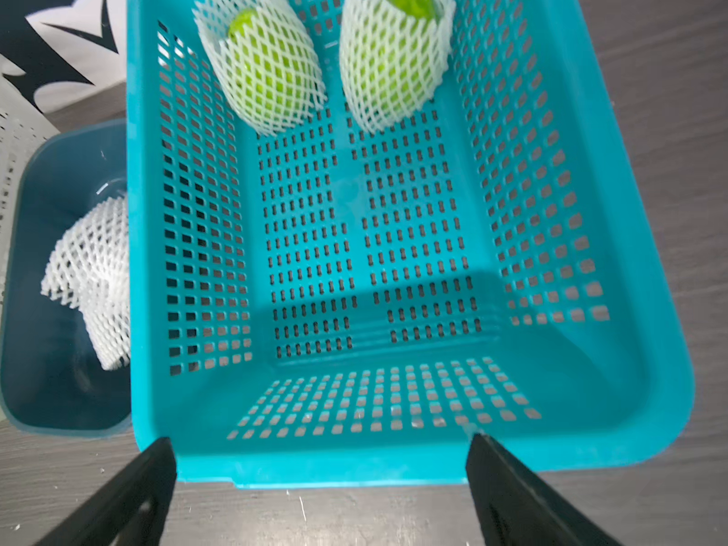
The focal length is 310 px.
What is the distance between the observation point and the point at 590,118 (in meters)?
0.14

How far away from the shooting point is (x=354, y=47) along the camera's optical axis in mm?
219

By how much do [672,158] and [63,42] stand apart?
576 mm

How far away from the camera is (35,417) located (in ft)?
0.74

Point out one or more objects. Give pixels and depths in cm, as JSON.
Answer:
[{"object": "teal basket", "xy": [645, 331], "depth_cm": 13.2}]

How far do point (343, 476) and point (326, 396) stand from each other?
0.06m

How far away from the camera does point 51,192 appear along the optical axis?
10.42 inches

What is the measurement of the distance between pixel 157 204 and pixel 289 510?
244mm

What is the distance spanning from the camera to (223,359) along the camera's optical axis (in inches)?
8.67

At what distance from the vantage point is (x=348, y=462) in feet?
0.47

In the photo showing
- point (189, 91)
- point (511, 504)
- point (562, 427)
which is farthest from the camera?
point (189, 91)

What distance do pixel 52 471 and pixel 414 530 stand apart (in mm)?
371

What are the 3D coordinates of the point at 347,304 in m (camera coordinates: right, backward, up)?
(-0.016, -0.257, -0.025)

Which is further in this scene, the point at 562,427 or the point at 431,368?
the point at 431,368

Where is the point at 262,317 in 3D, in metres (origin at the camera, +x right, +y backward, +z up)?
(-0.092, -0.266, -0.038)

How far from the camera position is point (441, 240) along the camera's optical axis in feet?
0.83

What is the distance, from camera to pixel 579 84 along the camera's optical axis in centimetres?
14.8
